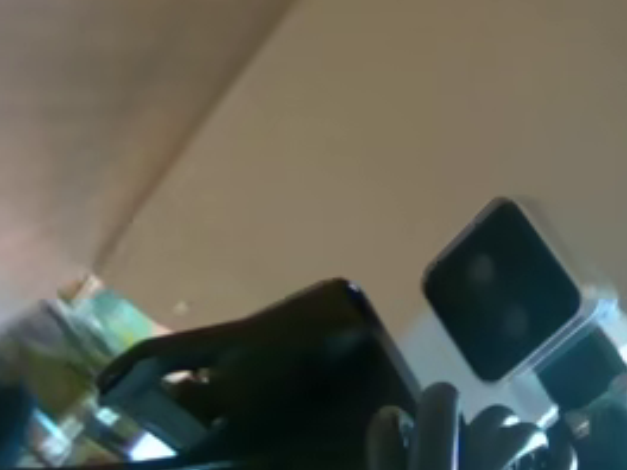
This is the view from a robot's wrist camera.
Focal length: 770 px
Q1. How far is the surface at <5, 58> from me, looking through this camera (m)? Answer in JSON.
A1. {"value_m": 0.414}

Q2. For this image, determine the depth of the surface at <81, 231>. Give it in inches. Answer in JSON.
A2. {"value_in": 30.8}

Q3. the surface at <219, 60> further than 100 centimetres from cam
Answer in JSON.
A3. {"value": false}

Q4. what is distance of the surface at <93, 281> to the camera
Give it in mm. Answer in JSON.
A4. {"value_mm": 970}

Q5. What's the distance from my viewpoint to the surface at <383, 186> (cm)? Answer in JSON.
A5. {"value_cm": 87.3}

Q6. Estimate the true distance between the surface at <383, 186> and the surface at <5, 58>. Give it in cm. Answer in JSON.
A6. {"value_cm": 51.5}

